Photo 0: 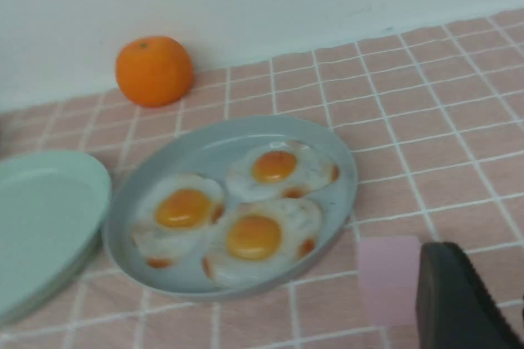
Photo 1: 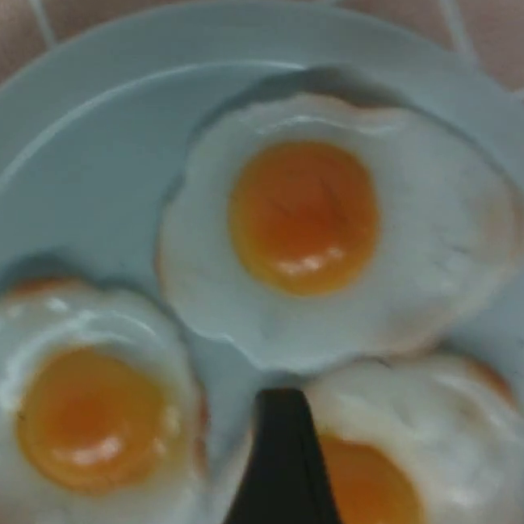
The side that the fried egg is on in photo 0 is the left.
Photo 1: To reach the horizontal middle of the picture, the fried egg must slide left.
